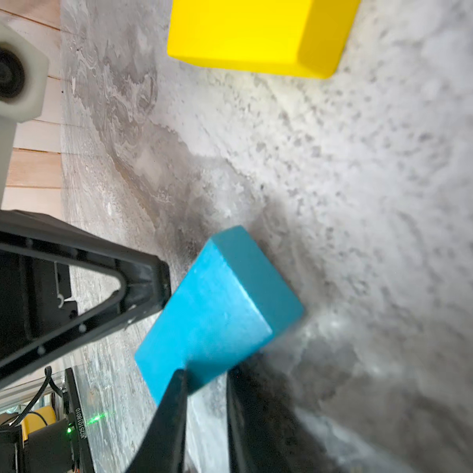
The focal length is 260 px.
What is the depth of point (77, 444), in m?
0.354
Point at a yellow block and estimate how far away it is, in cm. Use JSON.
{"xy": [273, 36], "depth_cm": 5.7}
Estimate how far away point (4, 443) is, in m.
0.320
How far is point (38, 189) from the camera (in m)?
0.493
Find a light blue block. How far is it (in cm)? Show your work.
Location: (234, 304)
Edge pixels: (179, 286), (237, 363)
Span in pixels = √((237 − 179)² + (363 − 286)²) = 96 px
Physical span ≈ 2.8 cm
Depth = focal length × physical span ÷ span in pixels = 260 × 2.8 ÷ 96 = 7.6 cm
